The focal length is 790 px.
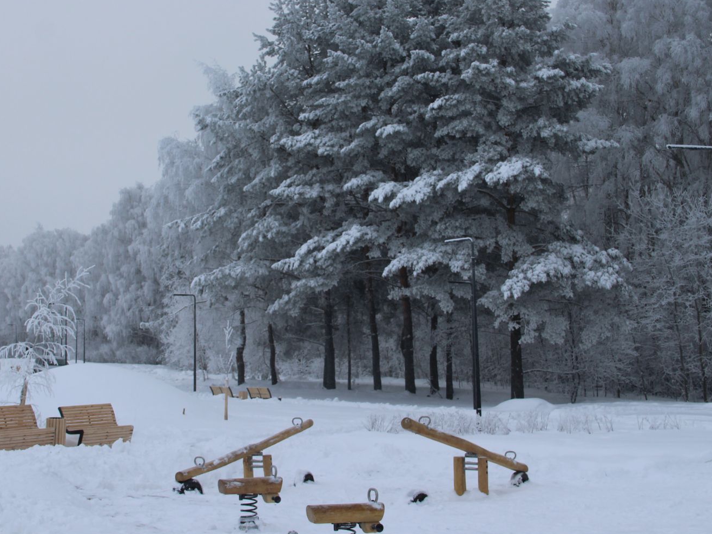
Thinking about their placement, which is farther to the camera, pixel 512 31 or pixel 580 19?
pixel 580 19

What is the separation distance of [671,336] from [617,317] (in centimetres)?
524

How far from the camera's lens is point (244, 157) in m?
37.0

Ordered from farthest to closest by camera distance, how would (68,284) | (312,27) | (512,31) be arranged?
(312,27) > (512,31) > (68,284)

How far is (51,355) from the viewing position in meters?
20.2

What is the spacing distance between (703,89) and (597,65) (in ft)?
17.5

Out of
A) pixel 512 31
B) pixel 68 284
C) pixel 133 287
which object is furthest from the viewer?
pixel 133 287

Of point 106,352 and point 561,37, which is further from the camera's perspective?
point 106,352

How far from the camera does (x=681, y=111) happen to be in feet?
113

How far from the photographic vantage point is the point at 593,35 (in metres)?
37.0

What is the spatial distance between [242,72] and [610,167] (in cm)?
1740

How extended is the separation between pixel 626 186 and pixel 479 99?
9.88 meters

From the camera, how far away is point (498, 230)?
31238 millimetres

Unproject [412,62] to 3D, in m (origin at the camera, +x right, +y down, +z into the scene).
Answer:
(2.27, -8.23, 31.61)

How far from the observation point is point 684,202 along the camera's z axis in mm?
34141

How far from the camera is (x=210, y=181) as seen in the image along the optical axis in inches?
1523

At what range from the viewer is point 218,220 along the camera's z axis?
36.9 meters

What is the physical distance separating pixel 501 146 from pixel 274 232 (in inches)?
404

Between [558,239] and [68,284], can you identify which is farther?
[558,239]

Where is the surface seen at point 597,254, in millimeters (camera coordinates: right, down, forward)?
(8705, -460, 28876)

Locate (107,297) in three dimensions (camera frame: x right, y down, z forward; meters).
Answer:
(-20.62, 2.56, 65.02)

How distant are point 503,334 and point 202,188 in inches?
656

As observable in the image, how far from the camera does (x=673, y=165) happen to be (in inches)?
1386
